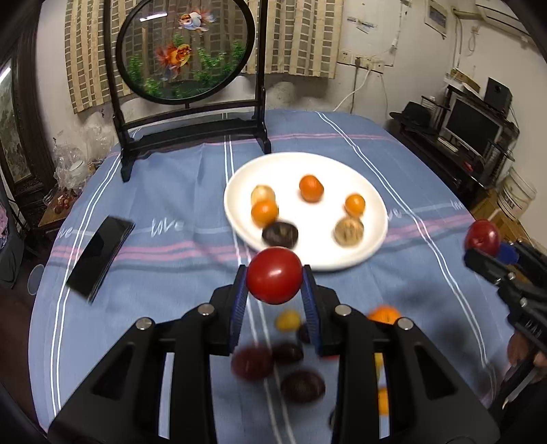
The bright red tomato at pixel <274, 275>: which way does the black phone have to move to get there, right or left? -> Right
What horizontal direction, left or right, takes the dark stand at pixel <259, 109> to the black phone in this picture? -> Left
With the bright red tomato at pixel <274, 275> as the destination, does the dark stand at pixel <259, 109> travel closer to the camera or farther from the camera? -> Closer
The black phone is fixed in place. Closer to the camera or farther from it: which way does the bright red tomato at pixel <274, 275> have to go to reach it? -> Farther
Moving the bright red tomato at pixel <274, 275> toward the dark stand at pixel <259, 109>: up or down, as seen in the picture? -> Up
